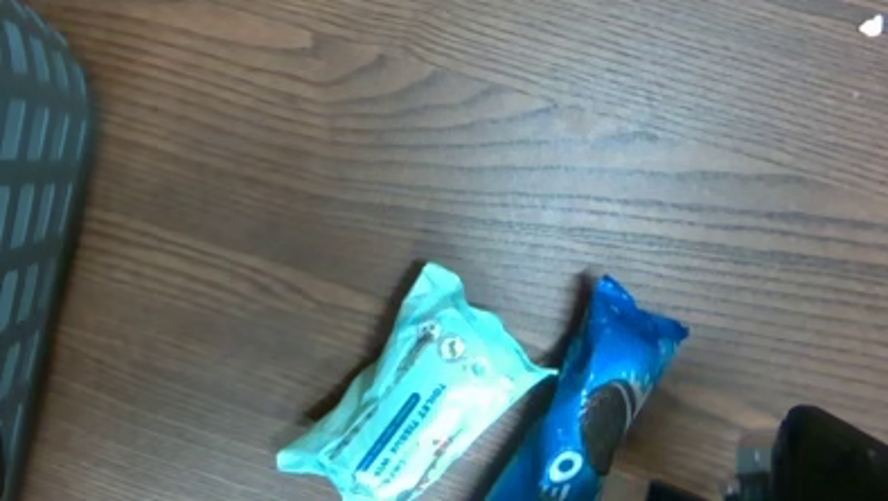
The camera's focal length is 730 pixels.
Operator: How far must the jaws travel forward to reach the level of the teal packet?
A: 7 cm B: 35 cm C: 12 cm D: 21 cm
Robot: D: 21 cm
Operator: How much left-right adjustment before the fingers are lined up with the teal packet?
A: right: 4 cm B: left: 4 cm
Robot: A: right: 4 cm
